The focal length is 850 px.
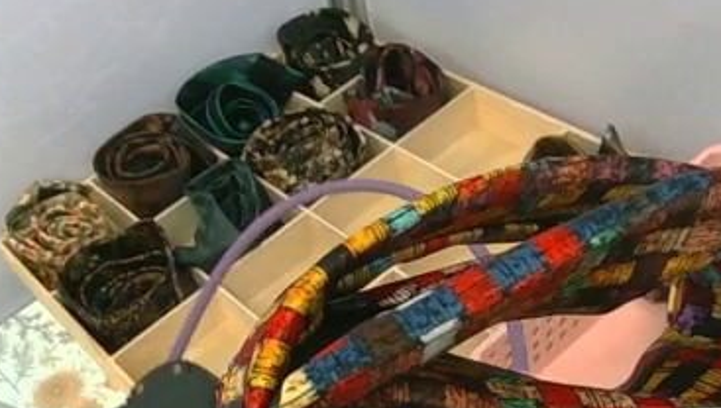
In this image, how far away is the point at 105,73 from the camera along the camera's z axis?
2.676ft

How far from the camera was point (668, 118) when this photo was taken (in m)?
0.736

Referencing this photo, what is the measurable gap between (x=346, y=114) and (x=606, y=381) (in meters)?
0.385

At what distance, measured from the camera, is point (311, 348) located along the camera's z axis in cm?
13.0

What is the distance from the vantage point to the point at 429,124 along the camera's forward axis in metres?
0.826

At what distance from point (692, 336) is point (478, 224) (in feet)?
0.198

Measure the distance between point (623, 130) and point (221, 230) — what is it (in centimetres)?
36.2

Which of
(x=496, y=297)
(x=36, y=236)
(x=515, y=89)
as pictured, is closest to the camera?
(x=496, y=297)

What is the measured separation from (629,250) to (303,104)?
76.4cm

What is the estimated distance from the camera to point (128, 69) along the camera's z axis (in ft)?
2.727

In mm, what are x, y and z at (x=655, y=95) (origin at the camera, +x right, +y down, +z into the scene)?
(237, -86, 731)

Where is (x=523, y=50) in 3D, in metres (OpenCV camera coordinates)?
(0.146, -0.138, 0.817)

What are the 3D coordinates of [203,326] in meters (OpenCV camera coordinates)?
(-0.138, 0.107, 0.726)

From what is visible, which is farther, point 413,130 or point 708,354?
point 413,130

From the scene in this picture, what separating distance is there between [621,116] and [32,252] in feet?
1.776

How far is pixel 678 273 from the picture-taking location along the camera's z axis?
144 millimetres

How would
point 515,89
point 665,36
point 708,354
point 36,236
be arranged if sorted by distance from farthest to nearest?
point 515,89
point 36,236
point 665,36
point 708,354

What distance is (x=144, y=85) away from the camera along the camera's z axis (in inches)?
33.57

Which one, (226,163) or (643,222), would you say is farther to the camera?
(226,163)

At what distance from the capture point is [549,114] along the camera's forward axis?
838 millimetres

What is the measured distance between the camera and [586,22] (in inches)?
29.30

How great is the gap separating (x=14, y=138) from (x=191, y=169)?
16.6cm

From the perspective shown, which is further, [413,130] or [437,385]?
[413,130]
